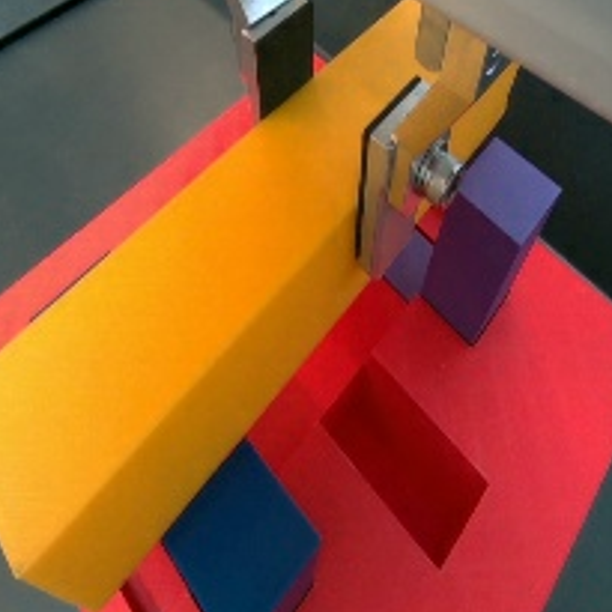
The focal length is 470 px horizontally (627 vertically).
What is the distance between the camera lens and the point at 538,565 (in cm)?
17.2

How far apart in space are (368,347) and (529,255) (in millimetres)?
89

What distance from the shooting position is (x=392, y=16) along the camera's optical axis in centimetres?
16.2

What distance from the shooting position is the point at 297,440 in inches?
7.85

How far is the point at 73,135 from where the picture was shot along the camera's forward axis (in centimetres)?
32.9

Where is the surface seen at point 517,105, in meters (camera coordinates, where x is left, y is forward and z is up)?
(-0.130, 0.283, 0.092)

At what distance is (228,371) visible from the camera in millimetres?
108

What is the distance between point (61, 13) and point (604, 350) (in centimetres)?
43.7

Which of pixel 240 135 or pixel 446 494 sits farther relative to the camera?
pixel 240 135

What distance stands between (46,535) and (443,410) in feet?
0.505

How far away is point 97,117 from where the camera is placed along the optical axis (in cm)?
33.6

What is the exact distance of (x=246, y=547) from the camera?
121mm

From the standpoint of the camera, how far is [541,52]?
0.185 feet

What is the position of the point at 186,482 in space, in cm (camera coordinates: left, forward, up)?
(2.9, 11.4, -3.2)

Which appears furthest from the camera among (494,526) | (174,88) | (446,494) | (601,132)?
(174,88)

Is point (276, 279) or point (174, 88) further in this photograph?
point (174, 88)

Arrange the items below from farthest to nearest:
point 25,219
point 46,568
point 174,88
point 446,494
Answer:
1. point 174,88
2. point 25,219
3. point 446,494
4. point 46,568

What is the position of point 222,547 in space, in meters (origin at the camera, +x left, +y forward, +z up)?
(0.022, 0.120, -0.047)

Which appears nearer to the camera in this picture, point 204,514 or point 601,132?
point 204,514

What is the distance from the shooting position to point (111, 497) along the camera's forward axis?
0.091m

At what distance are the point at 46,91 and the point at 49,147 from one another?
4.8cm

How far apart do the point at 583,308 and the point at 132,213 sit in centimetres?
22.2
